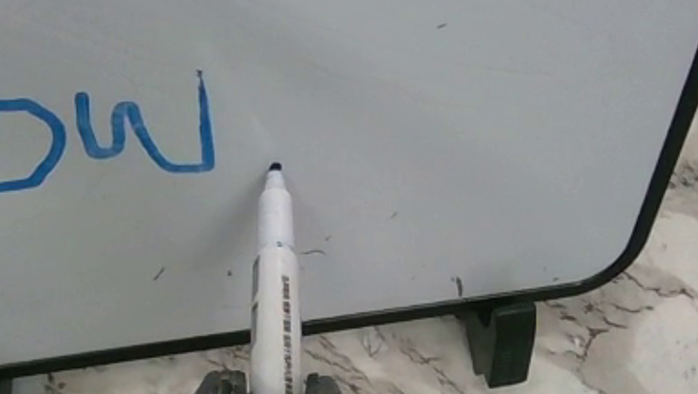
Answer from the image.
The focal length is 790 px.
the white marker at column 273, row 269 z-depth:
0.164 m
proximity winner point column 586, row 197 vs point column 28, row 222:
point column 28, row 222
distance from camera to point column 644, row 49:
0.196 m
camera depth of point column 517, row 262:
0.231 m
